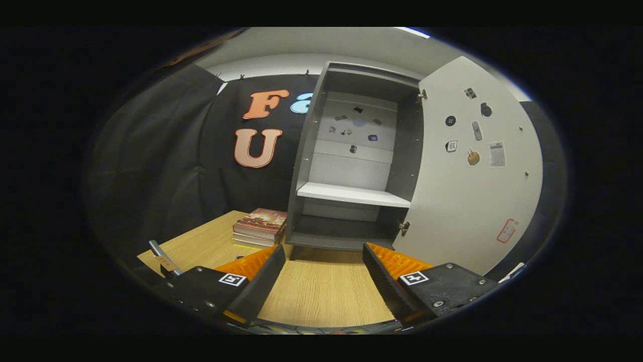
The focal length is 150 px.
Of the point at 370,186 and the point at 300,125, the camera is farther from the point at 300,125.
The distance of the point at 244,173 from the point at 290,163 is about 359 mm.
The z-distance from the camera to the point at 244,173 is 990 mm.
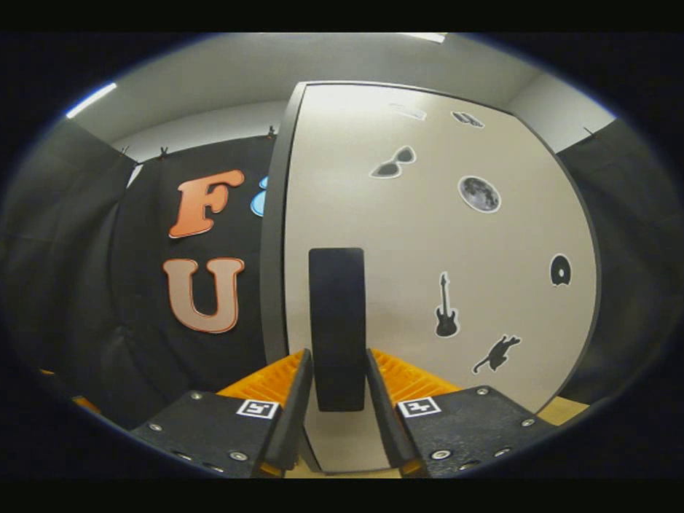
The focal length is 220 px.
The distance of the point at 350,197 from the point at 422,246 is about 79 mm.
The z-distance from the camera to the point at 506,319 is 172 mm.
